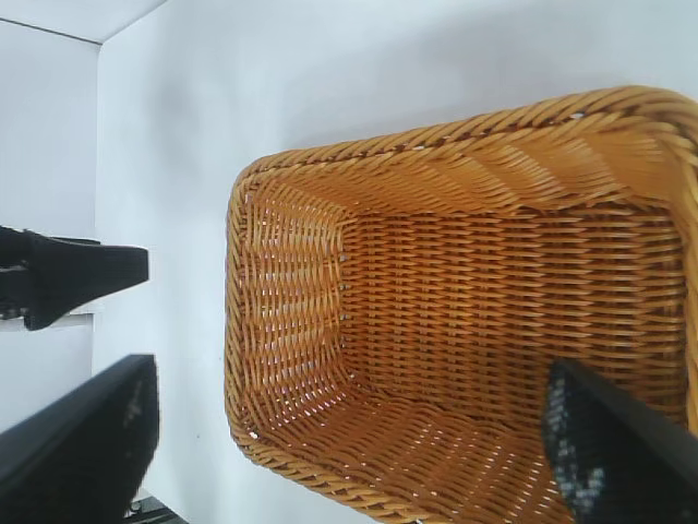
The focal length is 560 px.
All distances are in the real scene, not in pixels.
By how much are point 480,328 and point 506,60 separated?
0.506 ft

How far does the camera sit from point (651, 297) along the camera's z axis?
0.861ft

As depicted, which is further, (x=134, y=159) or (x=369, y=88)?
(x=134, y=159)

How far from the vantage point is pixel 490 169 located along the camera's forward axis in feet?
0.836

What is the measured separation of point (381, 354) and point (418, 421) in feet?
0.185

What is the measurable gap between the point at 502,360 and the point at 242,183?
0.634ft

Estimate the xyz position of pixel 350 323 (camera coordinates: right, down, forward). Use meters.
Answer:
(-0.001, 0.052, 0.389)

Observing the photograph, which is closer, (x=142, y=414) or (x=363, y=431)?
(x=142, y=414)

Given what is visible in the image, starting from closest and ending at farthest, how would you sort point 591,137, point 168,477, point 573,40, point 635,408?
1. point 635,408
2. point 591,137
3. point 573,40
4. point 168,477

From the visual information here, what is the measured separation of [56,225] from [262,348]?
500mm

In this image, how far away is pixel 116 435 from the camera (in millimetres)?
101

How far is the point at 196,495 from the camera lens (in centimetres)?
52.6

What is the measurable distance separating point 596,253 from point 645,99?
0.102 metres

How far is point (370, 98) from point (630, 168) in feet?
0.657

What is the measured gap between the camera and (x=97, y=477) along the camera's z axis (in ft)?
0.313

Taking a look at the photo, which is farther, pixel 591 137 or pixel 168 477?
pixel 168 477

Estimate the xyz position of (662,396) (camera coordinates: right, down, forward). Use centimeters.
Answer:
(14.1, 6.7, 25.7)

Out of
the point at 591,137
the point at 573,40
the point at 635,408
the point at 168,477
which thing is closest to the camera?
the point at 635,408

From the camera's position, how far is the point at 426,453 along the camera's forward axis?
293mm

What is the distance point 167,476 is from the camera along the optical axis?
56.4 cm

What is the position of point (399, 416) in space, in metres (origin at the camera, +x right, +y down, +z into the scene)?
(0.029, 0.101, 0.340)

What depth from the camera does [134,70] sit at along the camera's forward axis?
65.2 centimetres

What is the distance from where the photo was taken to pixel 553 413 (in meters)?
0.117
